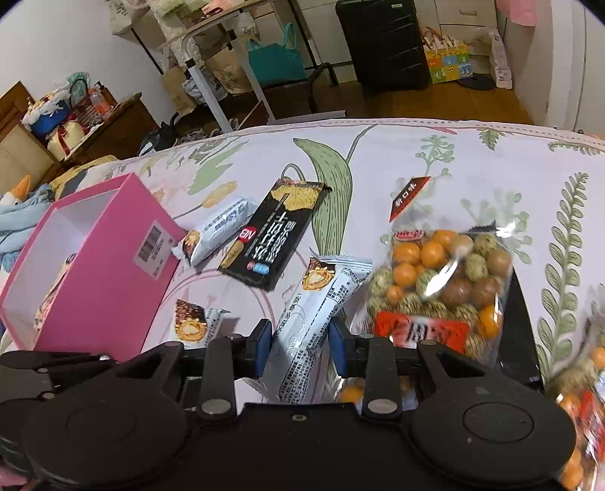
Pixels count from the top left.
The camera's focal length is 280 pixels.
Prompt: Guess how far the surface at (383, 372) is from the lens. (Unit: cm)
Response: 7 cm.

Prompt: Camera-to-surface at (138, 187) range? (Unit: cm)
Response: 24 cm.

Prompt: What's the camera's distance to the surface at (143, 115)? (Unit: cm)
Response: 105 cm.

